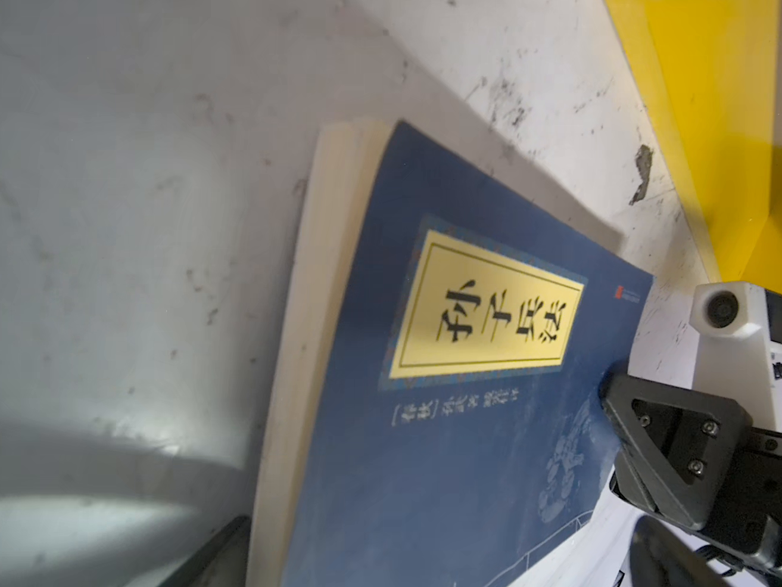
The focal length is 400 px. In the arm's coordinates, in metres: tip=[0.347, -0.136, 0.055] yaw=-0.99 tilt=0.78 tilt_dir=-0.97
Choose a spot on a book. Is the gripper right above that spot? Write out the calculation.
Book: pixel (441, 442)
Going straight down, the gripper lands at: (398, 498)
Gap right in the picture: about 0.016 m
Gap up in the picture: about 0.006 m
Picture right, in the arm's axes = (cos(yaw), sin(yaw)) = (cos(-0.99), sin(-0.99)) = (0.549, -0.836)
Picture up, in the arm's axes = (-sin(yaw), cos(yaw)) = (0.836, 0.549)
Move = gap right * picture right + gap up * picture up = 0.016 * (0.549, -0.836) + 0.006 * (0.836, 0.549) = (0.014, -0.010) m
Goal = tip + move = (0.347, -0.136) + (0.014, -0.010) = (0.361, -0.146) m
Length of the move = sqrt(0.014^2 + (-0.010)^2) = 0.017 m
Lined up (within 0.02 m)? 0.017 < 0.02, so yes
